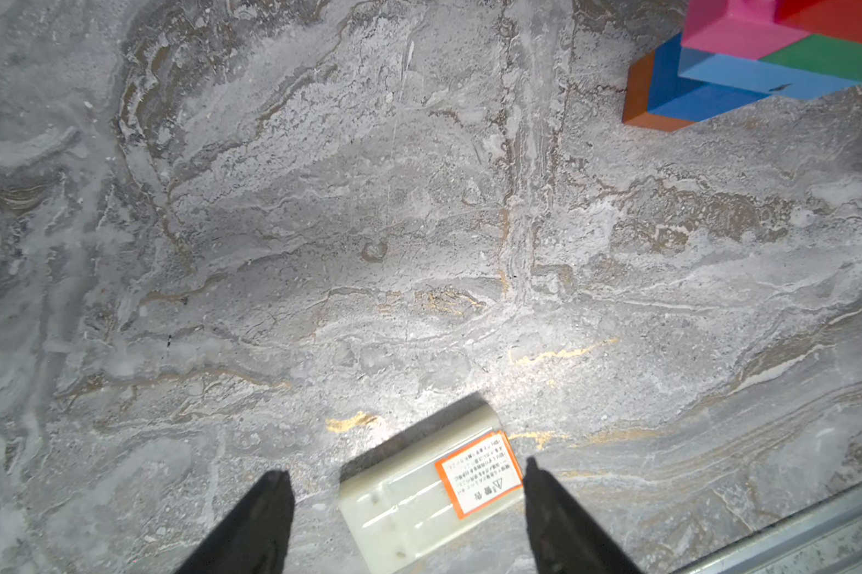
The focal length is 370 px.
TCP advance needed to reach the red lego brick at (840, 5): 6.8 cm
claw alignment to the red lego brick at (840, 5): 12.7 cm right, then 10.8 cm up
